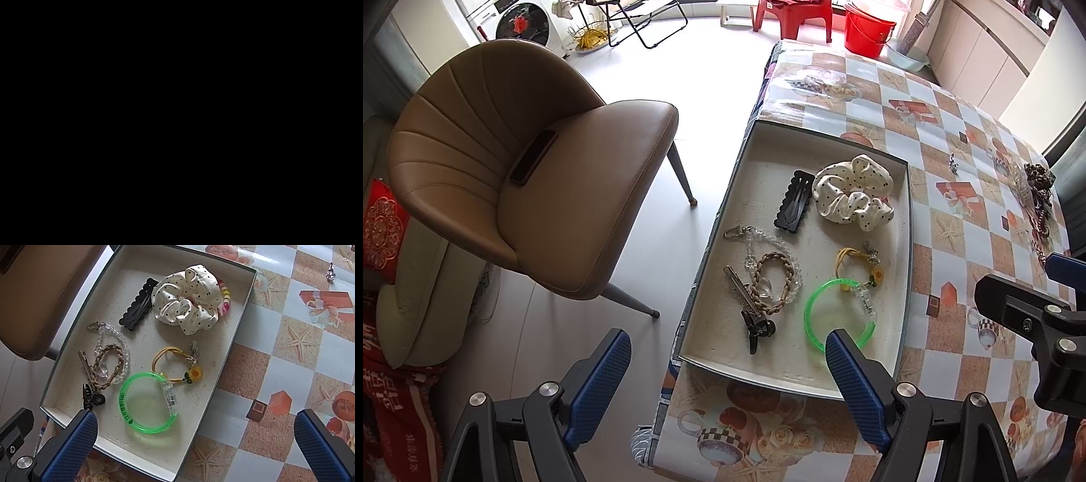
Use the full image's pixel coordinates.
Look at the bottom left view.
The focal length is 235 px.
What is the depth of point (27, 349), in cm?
47.4
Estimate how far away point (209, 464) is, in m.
0.27
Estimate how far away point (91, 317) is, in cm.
32.7
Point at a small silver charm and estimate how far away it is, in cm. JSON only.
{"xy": [331, 272], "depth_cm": 32.6}
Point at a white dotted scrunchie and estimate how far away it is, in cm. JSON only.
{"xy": [186, 304], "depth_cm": 28.3}
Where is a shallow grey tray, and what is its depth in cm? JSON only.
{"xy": [110, 268], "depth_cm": 32.8}
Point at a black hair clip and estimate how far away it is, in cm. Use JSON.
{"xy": [137, 306], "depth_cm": 32.2}
